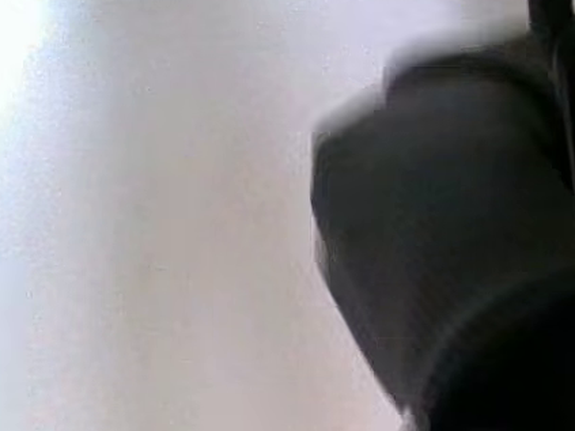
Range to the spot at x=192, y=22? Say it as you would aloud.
Seventy-one centimetres
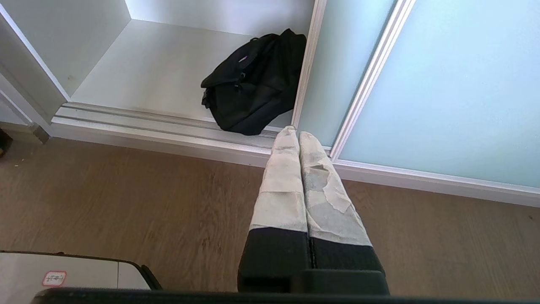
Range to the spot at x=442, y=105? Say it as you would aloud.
Sixty-two centimetres
